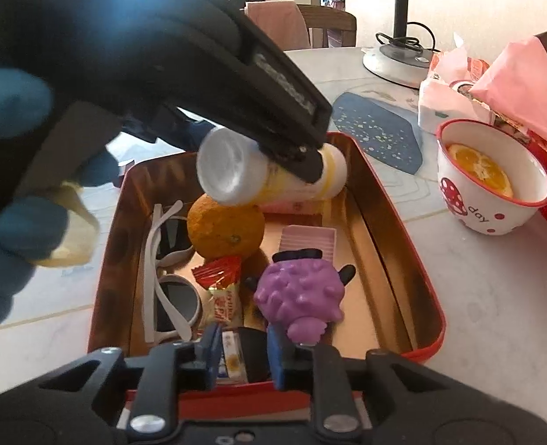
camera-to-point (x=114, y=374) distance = 7.0 centimeters
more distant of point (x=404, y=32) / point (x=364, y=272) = Point (x=404, y=32)
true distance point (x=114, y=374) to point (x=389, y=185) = 28.3 centimeters
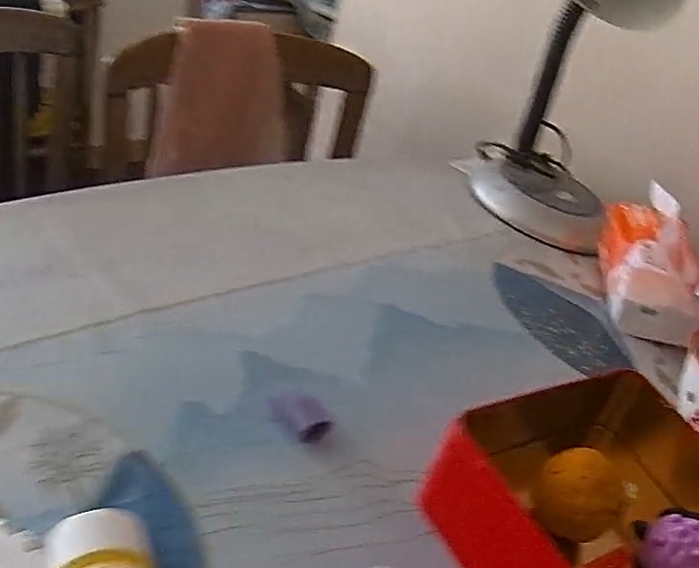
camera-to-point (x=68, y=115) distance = 112.6 centimeters
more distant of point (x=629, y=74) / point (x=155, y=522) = Point (x=629, y=74)
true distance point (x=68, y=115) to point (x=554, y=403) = 97.0 centimeters
